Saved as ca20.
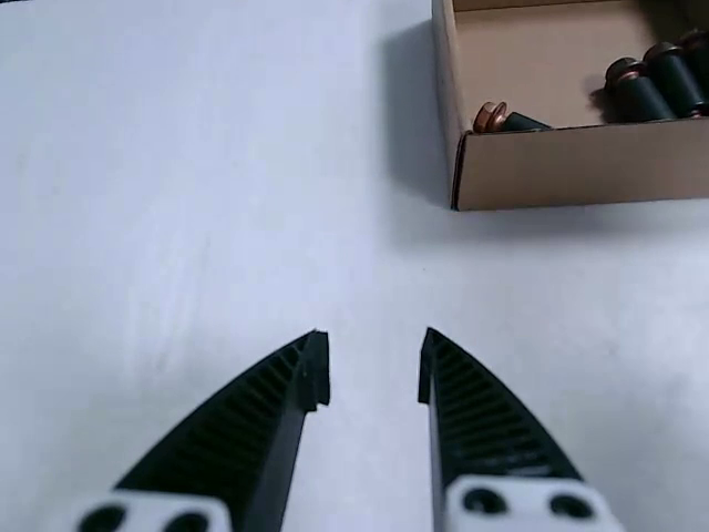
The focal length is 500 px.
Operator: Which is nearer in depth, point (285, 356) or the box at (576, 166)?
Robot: Point (285, 356)
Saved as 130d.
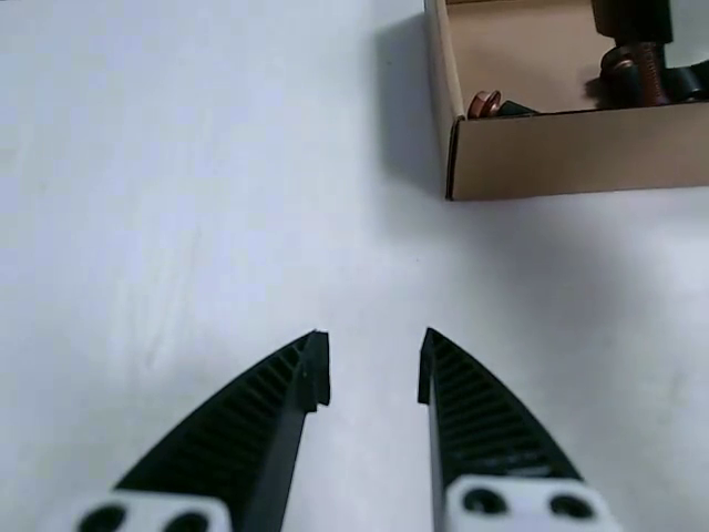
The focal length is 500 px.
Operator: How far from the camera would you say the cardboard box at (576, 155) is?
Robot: 21.0 cm
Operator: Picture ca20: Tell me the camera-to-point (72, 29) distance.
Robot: 34.8 cm
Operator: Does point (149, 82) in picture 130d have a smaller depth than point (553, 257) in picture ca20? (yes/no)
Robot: No
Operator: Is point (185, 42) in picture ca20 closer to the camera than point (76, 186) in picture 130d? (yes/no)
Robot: No
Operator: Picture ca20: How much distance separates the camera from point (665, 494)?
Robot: 17.3 cm
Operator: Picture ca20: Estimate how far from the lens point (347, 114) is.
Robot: 28.1 cm
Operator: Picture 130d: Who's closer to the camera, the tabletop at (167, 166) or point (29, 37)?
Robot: The tabletop at (167, 166)
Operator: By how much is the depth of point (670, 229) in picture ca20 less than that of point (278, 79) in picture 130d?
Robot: 6.9 cm
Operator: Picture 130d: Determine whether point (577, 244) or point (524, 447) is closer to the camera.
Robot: Point (524, 447)
